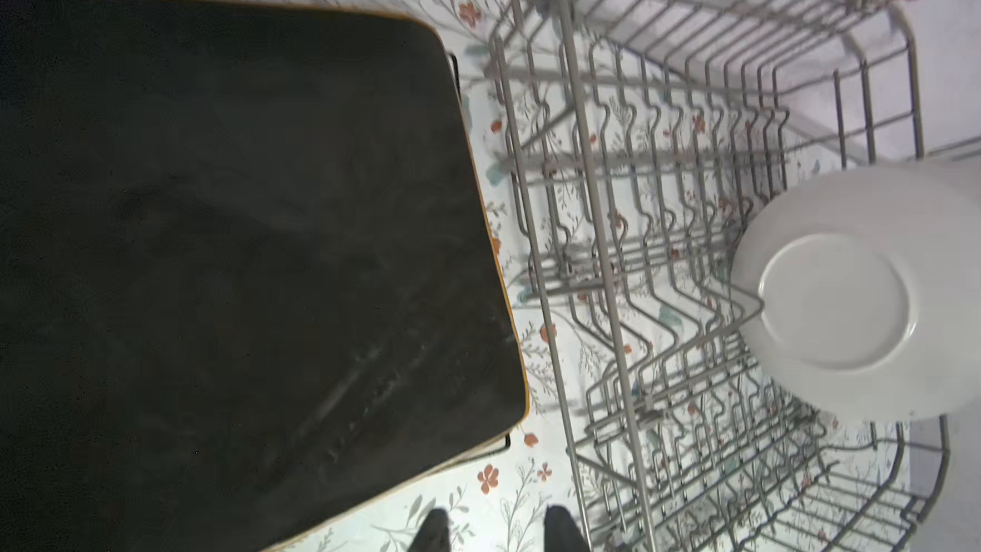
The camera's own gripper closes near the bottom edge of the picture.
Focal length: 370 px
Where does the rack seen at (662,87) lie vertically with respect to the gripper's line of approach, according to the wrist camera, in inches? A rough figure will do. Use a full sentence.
Aligning the fingers with the rack seen at (662,87), as seen in the wrist camera, takes a vertical move of 4 inches up.

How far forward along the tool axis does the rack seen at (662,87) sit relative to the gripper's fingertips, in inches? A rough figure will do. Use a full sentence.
Along the tool axis, the rack seen at (662,87) sits beyond the tool tip by 12 inches.

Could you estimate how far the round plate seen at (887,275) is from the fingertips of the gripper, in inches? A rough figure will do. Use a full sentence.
The gap from the gripper tips to the round plate seen at (887,275) is around 12 inches.

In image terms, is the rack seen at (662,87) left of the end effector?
no

